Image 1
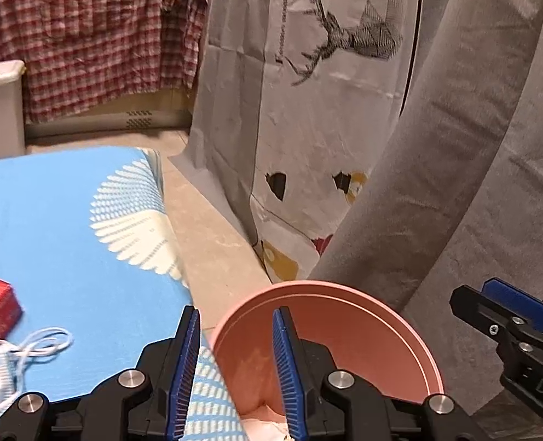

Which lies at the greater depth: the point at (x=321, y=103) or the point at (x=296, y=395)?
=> the point at (x=321, y=103)
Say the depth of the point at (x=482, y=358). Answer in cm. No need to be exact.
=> about 31 centimetres
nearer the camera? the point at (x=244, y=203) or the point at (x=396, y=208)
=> the point at (x=396, y=208)
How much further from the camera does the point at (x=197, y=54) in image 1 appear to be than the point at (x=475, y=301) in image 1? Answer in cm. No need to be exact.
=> about 90 centimetres
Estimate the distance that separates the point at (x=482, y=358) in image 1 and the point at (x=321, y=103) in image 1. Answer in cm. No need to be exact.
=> about 44 centimetres
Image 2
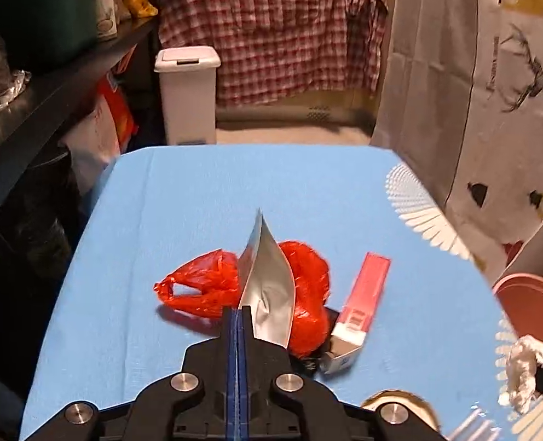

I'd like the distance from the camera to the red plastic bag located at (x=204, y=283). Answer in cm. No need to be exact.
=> about 27 centimetres
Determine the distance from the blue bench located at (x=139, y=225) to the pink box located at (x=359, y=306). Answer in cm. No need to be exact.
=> about 26 centimetres
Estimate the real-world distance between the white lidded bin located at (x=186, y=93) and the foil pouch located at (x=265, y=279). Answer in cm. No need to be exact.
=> about 94 centimetres
